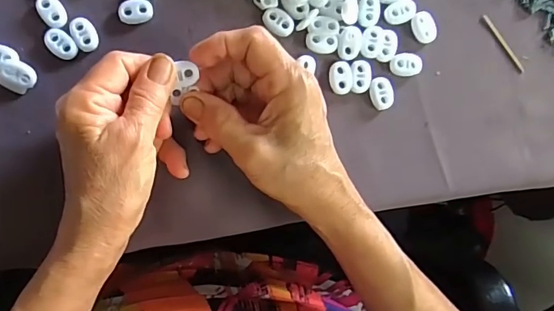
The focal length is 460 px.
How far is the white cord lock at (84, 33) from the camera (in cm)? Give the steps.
Opposite edges: (74, 18), (94, 50)
Physical size ≈ 2.5 cm
Size in pixels = √((94 − 74)² + (50 − 18)²) = 38 px
Depth = focal length × physical size / size in pixels = 460 × 2.5 / 38 = 30.3 cm
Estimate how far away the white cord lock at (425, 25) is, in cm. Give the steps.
Opposite edges: (423, 11), (423, 44)
Physical size ≈ 2.4 cm
Size in pixels = 44 − 11 = 33 px
Depth = focal length × physical size / size in pixels = 460 × 2.4 / 33 = 33.5 cm
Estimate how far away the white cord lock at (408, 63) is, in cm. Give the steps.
Opposite edges: (389, 64), (422, 64)
Physical size ≈ 2.4 cm
Size in pixels = 422 − 389 = 33 px
Depth = focal length × physical size / size in pixels = 460 × 2.4 / 33 = 33.5 cm
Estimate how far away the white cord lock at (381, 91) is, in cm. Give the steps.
Opposite edges: (380, 76), (380, 111)
Physical size ≈ 2.4 cm
Size in pixels = 111 − 76 = 35 px
Depth = focal length × physical size / size in pixels = 460 × 2.4 / 35 = 31.5 cm
